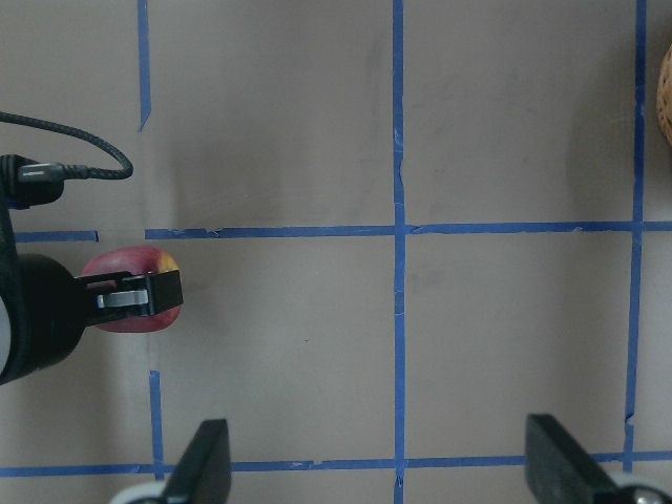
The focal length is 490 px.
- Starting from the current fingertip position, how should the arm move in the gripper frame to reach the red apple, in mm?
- left: 175 millimetres, then up: 24 millimetres, then forward: 247 millimetres
